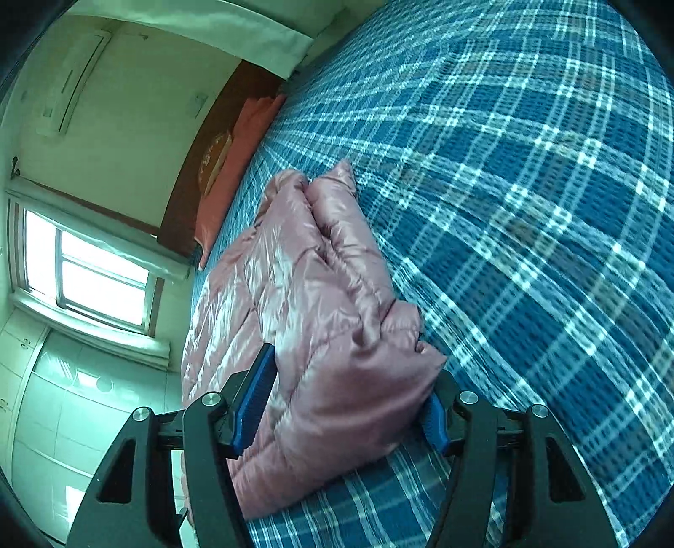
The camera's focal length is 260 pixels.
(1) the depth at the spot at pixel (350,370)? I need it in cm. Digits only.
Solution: 8.2
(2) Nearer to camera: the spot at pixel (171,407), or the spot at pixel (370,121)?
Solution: spot at pixel (370,121)
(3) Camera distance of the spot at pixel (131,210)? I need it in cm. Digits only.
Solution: 126.7
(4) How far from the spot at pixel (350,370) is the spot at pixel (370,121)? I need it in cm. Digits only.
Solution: 24.4
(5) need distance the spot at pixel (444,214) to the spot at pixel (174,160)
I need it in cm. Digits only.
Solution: 170.8
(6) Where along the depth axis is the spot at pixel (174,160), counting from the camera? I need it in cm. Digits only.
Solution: 122.4
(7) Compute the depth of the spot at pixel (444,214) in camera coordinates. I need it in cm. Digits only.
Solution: 12.9
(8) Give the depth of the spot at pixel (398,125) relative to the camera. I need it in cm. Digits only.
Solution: 18.4
